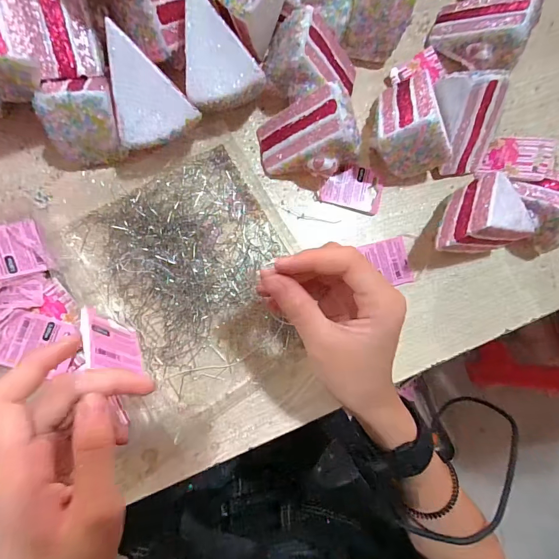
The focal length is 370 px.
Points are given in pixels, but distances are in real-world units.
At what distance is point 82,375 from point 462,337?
1.074 feet

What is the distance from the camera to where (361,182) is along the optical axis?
355mm

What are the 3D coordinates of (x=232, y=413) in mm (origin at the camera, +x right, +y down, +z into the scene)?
(-41, 118, 321)

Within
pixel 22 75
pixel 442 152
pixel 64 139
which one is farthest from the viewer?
pixel 442 152

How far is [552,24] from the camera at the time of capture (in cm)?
40.3

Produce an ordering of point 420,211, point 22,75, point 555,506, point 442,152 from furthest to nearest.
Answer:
point 555,506 → point 420,211 → point 442,152 → point 22,75

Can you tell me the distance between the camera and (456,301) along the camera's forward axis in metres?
0.361

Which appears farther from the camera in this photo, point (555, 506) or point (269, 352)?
point (555, 506)

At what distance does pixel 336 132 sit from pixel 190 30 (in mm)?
138

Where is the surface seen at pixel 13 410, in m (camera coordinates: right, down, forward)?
(-0.126, 0.062, 0.173)

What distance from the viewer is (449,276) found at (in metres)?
0.360

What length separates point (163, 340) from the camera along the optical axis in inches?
12.47

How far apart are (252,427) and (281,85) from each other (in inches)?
12.06

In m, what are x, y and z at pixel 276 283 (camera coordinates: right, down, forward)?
(-0.002, 0.003, 0.220)

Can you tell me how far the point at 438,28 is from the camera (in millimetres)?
371

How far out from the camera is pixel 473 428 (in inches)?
39.65

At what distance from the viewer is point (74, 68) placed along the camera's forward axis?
28.5cm

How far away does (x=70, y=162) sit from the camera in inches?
12.46

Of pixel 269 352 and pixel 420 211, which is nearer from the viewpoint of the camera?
pixel 269 352

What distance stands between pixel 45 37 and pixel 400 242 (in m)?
0.335

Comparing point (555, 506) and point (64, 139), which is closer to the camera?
point (64, 139)

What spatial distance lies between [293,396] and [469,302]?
19.7 cm

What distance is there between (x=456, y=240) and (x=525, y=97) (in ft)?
0.727
